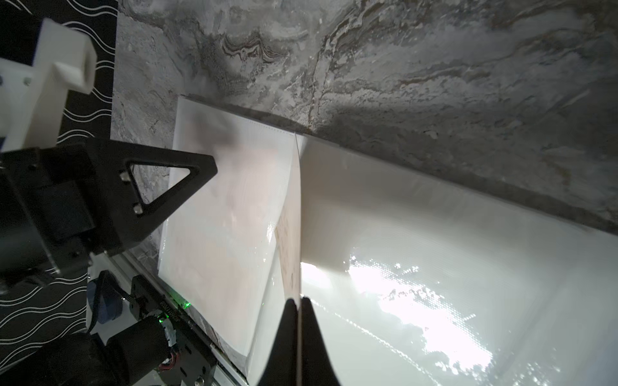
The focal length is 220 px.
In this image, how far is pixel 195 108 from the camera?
24.6 cm

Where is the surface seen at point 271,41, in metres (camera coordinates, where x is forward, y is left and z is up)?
(0.201, 0.026, 0.128)

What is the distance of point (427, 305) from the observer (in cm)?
14.4

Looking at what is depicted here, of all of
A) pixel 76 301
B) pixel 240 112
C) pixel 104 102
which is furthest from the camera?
pixel 76 301

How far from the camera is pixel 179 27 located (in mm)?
262

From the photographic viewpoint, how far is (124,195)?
5.29 inches

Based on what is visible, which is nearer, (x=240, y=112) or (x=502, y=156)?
(x=502, y=156)

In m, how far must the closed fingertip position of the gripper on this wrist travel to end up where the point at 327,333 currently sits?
0.107

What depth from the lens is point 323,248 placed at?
0.173 metres

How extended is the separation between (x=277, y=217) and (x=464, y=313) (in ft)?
0.483

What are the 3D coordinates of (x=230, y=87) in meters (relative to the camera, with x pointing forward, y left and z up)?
(0.230, 0.073, 0.101)

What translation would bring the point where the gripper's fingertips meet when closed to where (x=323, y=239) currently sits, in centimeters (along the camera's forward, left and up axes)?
(7.7, -1.9, 1.3)

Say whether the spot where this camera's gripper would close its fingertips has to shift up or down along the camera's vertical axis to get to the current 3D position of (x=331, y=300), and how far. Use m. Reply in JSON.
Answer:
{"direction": "down", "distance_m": 0.034}

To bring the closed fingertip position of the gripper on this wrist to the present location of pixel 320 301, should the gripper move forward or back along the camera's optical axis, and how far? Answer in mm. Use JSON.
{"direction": "forward", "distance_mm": 84}

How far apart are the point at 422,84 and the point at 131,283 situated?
1.544 ft

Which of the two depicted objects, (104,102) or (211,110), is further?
(104,102)

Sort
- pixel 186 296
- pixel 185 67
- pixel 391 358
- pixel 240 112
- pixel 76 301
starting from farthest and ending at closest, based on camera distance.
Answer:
pixel 76 301 > pixel 186 296 > pixel 185 67 > pixel 240 112 > pixel 391 358

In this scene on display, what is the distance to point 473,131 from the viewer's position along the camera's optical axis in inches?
5.31

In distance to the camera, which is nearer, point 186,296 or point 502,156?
point 502,156

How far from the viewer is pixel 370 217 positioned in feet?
0.503

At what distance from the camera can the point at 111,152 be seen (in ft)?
0.430

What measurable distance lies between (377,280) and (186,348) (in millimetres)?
291

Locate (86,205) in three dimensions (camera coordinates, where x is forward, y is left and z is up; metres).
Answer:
(0.123, 0.121, -0.009)

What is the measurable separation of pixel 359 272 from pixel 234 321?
6.33 inches

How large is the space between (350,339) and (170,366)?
0.284 metres

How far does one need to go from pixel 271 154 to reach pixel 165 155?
8.2cm

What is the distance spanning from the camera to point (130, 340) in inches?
10.86
